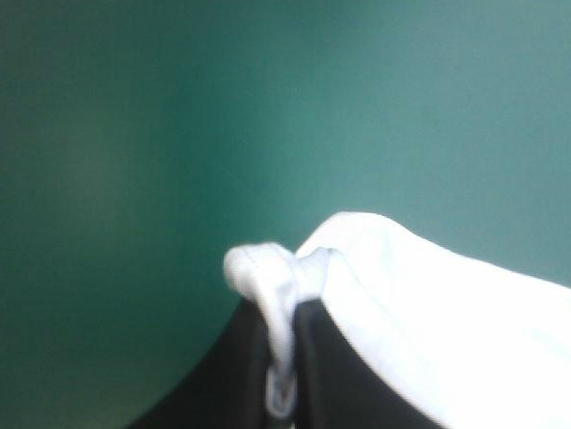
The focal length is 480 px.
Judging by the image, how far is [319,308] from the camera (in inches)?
4.10

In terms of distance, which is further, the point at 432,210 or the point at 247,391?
the point at 432,210

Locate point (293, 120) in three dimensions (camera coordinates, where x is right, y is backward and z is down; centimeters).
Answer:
(0.5, -29.0, -5.8)

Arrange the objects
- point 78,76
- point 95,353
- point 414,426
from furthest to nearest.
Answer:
1. point 78,76
2. point 95,353
3. point 414,426

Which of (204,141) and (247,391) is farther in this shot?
(204,141)

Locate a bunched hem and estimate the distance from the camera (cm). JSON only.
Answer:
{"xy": [269, 288], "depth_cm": 11.0}

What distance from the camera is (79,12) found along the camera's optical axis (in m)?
0.34

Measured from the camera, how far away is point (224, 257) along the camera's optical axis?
0.27 metres

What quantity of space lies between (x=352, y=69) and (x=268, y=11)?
0.244ft

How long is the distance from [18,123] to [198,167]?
12.7cm

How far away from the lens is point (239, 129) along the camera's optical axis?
29.2 centimetres

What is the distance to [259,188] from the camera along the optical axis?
0.910 ft

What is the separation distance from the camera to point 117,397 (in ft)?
0.80

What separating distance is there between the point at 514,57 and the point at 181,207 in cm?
21.8

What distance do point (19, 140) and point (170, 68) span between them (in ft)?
0.35

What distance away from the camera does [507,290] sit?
241mm

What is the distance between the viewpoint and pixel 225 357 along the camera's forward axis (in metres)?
0.09

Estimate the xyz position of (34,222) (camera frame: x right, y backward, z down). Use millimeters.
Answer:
(-148, -283, 4)
